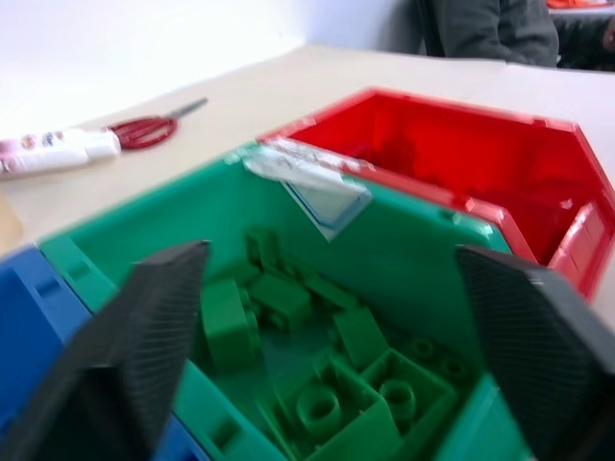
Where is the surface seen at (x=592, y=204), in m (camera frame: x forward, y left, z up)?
(0.212, -0.163, 0.016)

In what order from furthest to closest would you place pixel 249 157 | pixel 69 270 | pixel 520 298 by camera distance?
pixel 249 157 → pixel 69 270 → pixel 520 298

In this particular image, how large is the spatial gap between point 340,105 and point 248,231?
0.124 metres

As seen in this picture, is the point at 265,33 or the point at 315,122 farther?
the point at 265,33

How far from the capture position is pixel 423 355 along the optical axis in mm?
180

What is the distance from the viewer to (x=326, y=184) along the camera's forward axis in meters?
0.195

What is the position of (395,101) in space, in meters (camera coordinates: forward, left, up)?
(0.291, -0.069, 0.101)

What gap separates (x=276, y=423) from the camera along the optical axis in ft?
0.510

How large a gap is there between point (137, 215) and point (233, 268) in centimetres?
6.8

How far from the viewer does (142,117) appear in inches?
20.45

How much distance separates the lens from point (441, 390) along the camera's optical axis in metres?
0.155

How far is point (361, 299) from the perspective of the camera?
210 mm

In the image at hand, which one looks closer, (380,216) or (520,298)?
(520,298)

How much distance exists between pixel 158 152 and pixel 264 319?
11.36 inches

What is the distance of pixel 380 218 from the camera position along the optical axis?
7.07 inches

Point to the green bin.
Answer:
[404, 260]

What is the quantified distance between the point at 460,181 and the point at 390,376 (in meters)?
0.166

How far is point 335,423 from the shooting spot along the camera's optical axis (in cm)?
15.0
